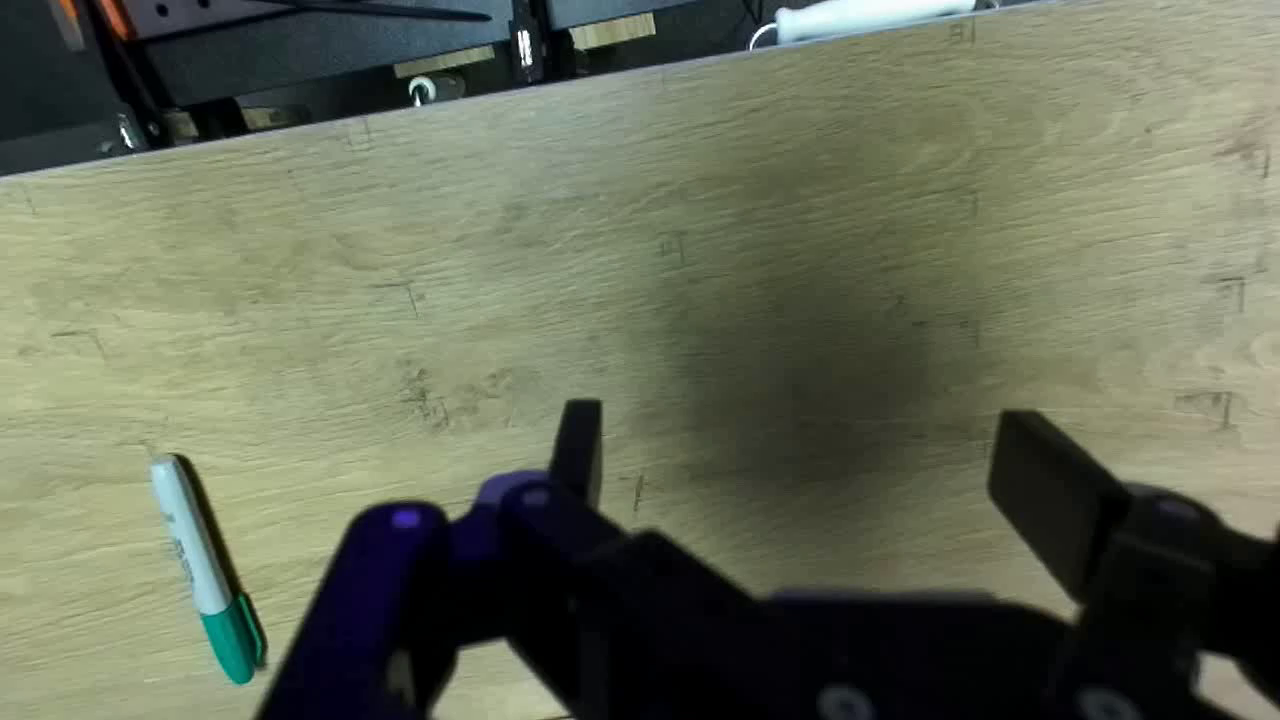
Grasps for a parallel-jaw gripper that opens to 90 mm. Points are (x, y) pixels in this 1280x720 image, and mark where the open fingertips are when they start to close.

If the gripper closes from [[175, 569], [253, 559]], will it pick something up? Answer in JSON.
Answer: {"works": true}

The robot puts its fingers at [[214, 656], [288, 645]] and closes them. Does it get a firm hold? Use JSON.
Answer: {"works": false, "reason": "off_balance"}

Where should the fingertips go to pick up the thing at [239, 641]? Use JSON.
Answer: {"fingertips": [[180, 571], [251, 566]]}

